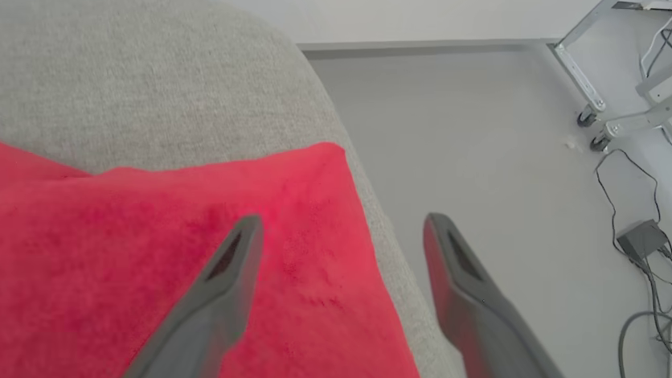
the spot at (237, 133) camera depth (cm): 27
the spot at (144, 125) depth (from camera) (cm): 25
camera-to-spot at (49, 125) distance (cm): 23
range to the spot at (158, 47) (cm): 29
